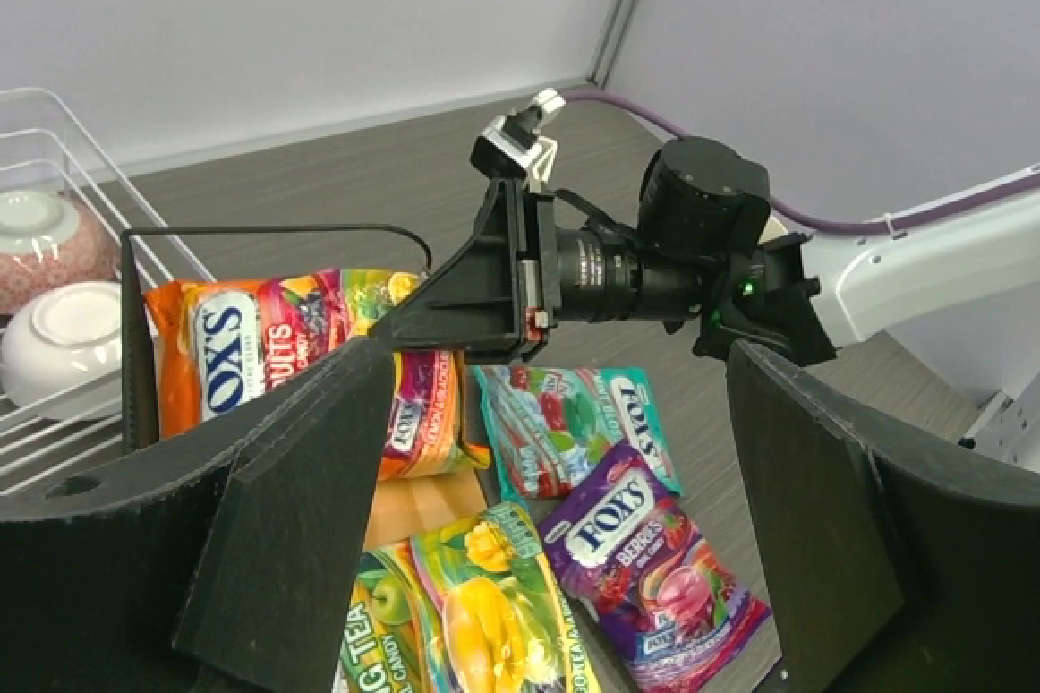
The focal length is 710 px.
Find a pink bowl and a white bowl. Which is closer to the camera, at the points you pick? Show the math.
Pink bowl: at (54, 240), depth ~ 53.1 cm
White bowl: at (61, 344), depth ~ 46.4 cm
Depths: 46.4 < 53.1
Closer: white bowl
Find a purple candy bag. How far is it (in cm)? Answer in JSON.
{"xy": [627, 554], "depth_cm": 50.9}
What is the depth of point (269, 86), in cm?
75.5
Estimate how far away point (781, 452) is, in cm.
11.3
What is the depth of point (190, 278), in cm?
61.7
